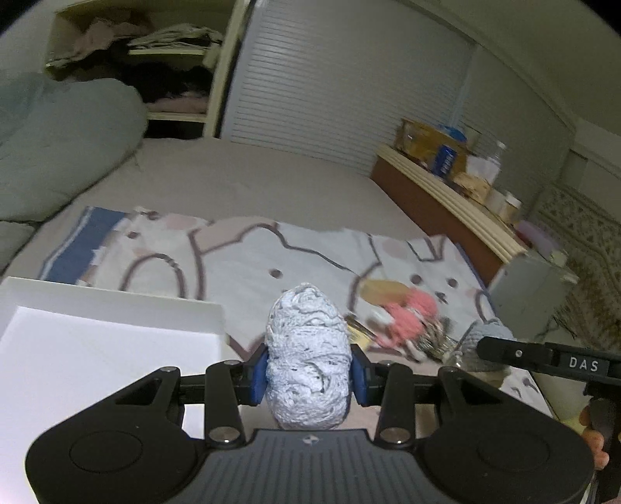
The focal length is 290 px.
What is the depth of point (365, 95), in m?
0.937
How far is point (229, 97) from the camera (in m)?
0.877
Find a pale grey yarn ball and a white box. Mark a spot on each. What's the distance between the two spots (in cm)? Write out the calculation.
Pale grey yarn ball: at (307, 342), depth ≈ 12.6 cm
White box: at (72, 345), depth ≈ 24.6 cm
Offset in the image plane ≈ 27.7 cm
Depth offset = 24.6 - 12.6 = 12.0 cm
Distance = √(offset in the image plane² + depth offset²) = √(27.7² + 12.0²) = 30.2 cm
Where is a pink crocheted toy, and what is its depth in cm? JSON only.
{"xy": [402, 322], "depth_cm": 38.9}
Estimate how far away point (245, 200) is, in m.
0.639
